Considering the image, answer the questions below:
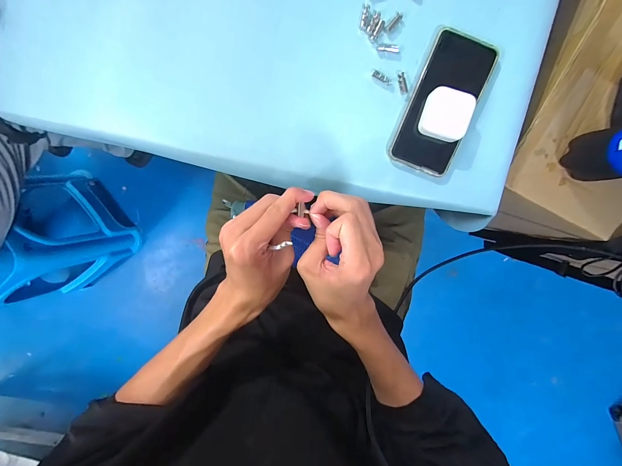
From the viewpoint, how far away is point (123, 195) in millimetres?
1139

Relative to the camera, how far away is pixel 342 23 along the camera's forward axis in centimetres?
35.9

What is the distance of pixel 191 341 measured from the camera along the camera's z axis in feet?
1.06

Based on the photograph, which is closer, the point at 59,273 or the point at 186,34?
the point at 186,34

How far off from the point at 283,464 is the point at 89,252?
1.04m

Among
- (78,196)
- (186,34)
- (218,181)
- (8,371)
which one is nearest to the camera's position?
(186,34)

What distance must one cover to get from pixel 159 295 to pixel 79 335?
48.4cm

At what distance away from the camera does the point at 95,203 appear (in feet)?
3.44

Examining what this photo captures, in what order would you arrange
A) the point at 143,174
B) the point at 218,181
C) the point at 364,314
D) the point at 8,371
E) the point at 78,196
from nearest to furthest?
1. the point at 364,314
2. the point at 218,181
3. the point at 78,196
4. the point at 143,174
5. the point at 8,371

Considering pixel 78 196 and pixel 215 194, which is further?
pixel 78 196

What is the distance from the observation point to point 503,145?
37.6 centimetres

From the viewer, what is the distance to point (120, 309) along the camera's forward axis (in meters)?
1.30

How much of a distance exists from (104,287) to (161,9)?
47.91 inches

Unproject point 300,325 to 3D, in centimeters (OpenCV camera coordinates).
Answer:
(-1.6, 13.6, 42.7)

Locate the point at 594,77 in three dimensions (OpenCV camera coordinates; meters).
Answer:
(0.388, -0.212, 0.399)

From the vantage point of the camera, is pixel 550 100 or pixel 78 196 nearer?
pixel 550 100

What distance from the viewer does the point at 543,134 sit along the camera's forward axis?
1.320ft

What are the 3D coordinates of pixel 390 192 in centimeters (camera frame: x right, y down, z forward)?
(10.6, -5.4, 39.0)

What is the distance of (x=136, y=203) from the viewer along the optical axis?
1145 mm

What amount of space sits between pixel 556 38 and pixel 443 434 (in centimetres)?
58.5

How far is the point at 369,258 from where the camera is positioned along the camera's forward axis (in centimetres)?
25.4

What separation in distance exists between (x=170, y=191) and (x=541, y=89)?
1.17m

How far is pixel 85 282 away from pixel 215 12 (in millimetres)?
1111
